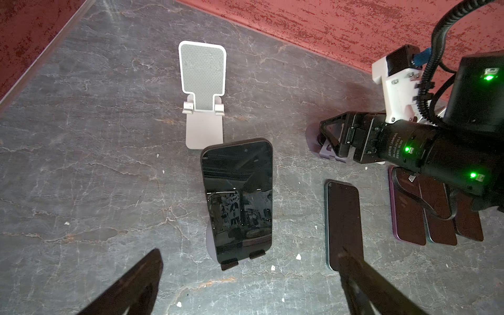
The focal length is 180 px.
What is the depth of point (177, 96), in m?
0.350
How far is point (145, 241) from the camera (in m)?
0.260
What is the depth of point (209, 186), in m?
0.171
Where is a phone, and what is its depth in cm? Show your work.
Pixel: (236, 199)
Opposite edges: (207, 207), (272, 201)
Apparent size = √((272 − 207)² + (207 − 201)²) = 65 px
Real size ≈ 7.2 cm
Distance from the camera = focal length × real size ÷ apparent size = 180 × 7.2 ÷ 65 = 19.9 cm
